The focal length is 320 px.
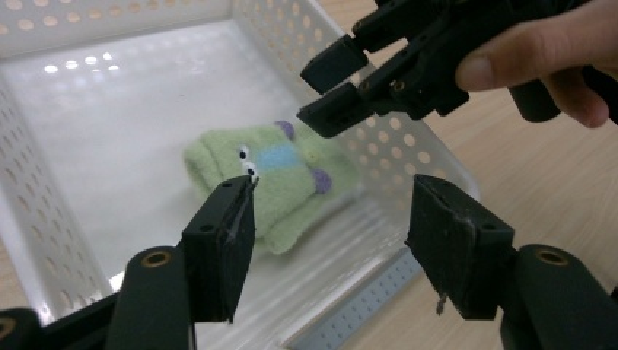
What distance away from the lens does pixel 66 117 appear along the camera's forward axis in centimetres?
22.4

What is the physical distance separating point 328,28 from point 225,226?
198 millimetres

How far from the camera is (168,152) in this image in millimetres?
235

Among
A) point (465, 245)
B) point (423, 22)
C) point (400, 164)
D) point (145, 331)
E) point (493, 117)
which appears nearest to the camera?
point (145, 331)

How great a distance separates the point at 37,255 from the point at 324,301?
0.128 m

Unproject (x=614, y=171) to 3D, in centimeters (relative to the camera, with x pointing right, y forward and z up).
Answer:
(37.5, 38.6, 0.5)

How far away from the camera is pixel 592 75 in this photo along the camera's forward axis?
0.149m

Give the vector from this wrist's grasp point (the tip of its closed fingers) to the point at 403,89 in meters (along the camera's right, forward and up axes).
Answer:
(0.031, 0.023, 0.044)

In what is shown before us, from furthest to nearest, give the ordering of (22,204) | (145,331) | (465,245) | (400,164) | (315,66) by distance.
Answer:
(400,164)
(315,66)
(22,204)
(465,245)
(145,331)

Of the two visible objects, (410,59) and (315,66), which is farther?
(315,66)

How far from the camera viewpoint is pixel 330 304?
0.168 m

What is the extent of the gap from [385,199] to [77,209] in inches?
8.43

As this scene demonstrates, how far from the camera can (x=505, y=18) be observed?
12.0cm

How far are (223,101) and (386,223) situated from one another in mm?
171

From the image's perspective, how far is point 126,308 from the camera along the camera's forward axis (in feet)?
0.181

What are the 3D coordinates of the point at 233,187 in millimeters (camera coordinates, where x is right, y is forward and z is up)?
(-22, 93, -4)

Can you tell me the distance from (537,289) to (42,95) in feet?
0.984

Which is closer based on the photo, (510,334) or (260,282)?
(510,334)

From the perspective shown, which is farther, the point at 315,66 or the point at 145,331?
the point at 315,66

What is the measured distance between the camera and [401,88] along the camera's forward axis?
13.6cm

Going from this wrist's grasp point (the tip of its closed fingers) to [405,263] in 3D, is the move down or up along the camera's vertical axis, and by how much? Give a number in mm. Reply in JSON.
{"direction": "down", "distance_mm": 35}

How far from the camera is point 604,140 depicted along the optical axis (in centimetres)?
41.2

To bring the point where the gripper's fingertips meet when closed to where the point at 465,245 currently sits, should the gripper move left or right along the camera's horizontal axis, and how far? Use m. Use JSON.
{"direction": "right", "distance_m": 0.026}

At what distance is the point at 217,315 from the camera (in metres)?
0.072

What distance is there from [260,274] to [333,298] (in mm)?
61

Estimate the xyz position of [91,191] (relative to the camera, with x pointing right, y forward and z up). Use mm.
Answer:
(-143, 206, -11)

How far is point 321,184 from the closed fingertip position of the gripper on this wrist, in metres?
0.089
